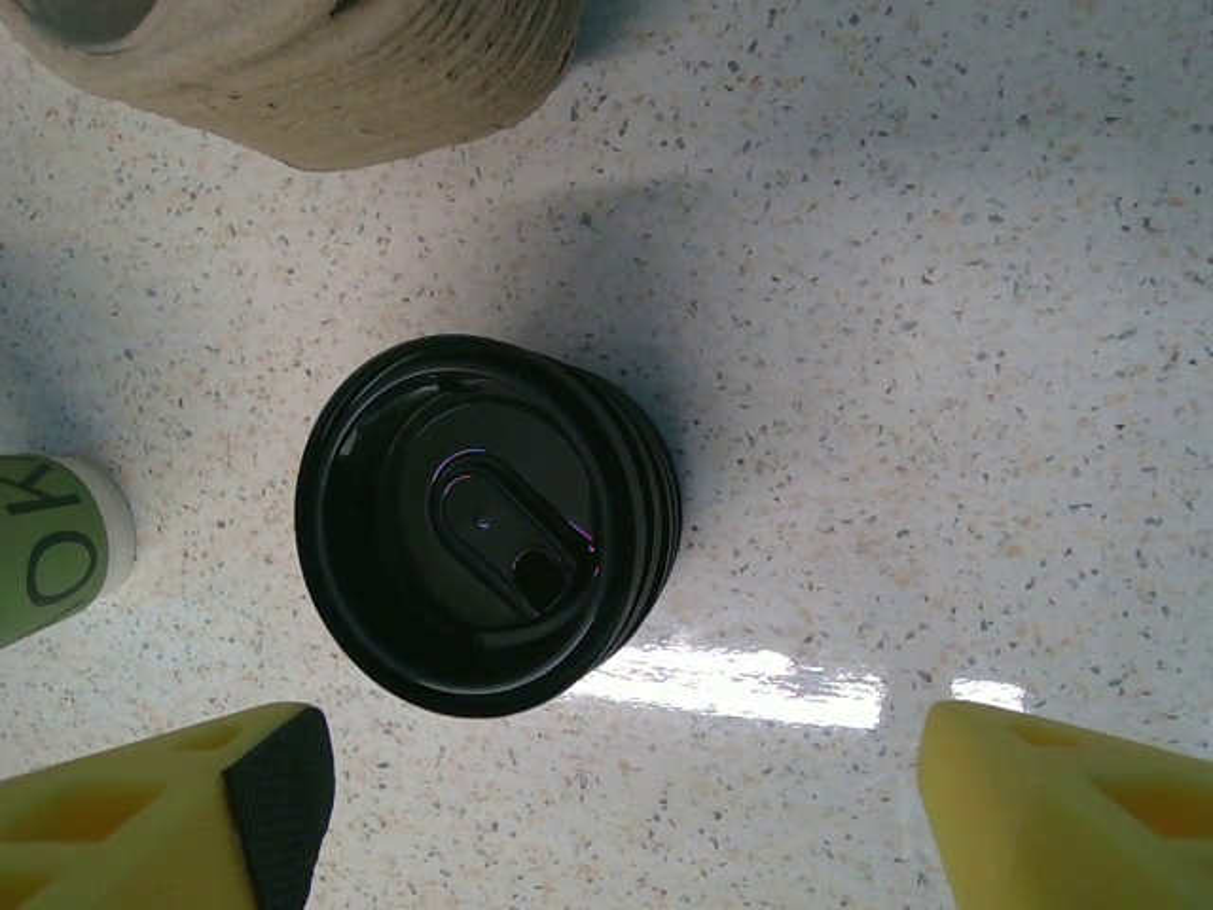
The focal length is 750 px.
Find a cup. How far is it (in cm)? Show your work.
Location: (65, 516)
Endpoints: (68, 457), (68, 615)
Size in pixels = 615 - 457 = 158 px
Actual size ≈ 6.1 cm
Distance from the camera = focal length * actual size / size in pixels = 750 * 6.1 / 158 = 29.0 cm
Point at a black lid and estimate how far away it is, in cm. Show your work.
Location: (489, 512)
Endpoints: (413, 702), (547, 358)
Size in pixels = sqrt((547 - 413)^2 + (702 - 358)^2) = 369 px
Actual size ≈ 8.9 cm
Distance from the camera = focal length * actual size / size in pixels = 750 * 8.9 / 369 = 18.1 cm
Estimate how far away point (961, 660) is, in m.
0.214
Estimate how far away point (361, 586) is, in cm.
19.0
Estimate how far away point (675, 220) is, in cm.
21.8
